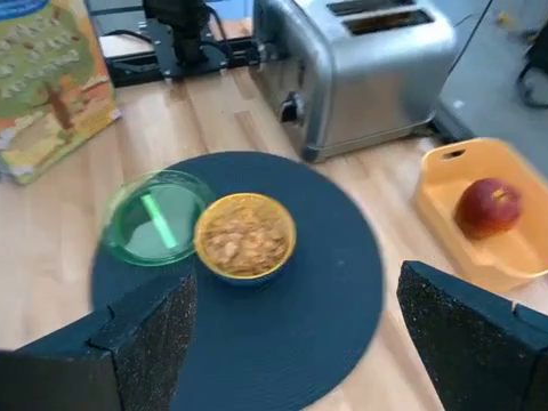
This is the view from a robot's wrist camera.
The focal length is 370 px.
Query: Planning a pinch grasp on the yellow bowl near x=259, y=201: how wide is it, in centimeters? Roughly is fine.
Result: about 12 cm
Query: how far apart the yellow bowl near x=259, y=201 and the red apple near x=490, y=203
(in centimeters) Roughly is fine.
Result: about 29 cm
Query: Could you estimate how far the red apple near x=490, y=203 is from the camera, in centimeters? Roughly is fine.
Result: about 47 cm
Query: the depth at the yellow bowl near x=259, y=201, in centimeters? Roughly is fine.
Result: about 48 cm
